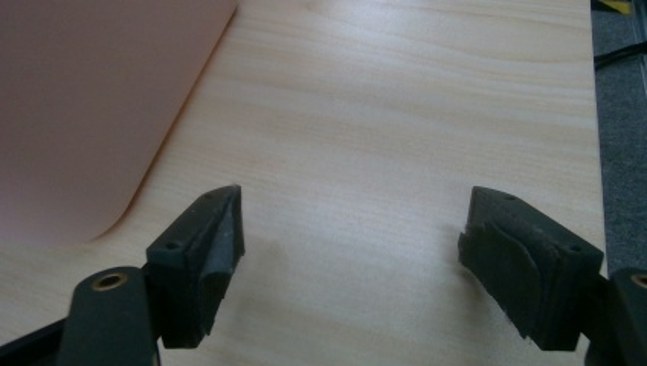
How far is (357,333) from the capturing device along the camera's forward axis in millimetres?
111

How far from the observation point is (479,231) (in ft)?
0.278

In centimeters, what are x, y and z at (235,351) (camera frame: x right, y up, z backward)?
(-2.9, -5.7, -11.1)

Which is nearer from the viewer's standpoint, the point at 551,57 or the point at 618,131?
the point at 551,57

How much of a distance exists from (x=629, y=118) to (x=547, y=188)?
874mm

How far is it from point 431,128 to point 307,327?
0.089 metres

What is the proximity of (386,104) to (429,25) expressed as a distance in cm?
4.8

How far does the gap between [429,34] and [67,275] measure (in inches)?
7.21

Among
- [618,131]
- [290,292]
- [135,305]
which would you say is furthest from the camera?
[618,131]

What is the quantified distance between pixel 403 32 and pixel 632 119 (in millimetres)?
877

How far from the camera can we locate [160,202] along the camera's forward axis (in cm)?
13.7

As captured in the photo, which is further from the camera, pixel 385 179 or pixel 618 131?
pixel 618 131

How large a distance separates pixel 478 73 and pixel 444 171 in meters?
0.048

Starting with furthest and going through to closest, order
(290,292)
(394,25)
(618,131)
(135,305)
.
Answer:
(618,131)
(394,25)
(290,292)
(135,305)

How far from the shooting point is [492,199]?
8.1 cm

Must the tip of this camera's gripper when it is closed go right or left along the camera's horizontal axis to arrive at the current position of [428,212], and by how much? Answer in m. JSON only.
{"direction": "right", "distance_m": 0.031}

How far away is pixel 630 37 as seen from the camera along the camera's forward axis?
82.2cm

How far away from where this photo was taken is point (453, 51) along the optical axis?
0.482 feet

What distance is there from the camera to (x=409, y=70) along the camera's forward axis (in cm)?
14.5

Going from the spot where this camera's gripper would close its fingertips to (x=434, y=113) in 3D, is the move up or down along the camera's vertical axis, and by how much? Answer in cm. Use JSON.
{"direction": "up", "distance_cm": 3.5}

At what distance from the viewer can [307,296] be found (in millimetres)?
116

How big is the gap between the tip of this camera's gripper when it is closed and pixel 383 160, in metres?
0.030

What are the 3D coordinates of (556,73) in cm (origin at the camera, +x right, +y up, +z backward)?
(9.8, 4.6, -13.8)

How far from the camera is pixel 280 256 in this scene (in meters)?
0.123

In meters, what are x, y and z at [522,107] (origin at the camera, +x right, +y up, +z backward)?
(0.080, 0.030, -0.133)

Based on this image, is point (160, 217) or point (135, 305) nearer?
point (135, 305)

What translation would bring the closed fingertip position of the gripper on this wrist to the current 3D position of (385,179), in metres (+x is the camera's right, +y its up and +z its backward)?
(0.016, 0.008, -0.018)
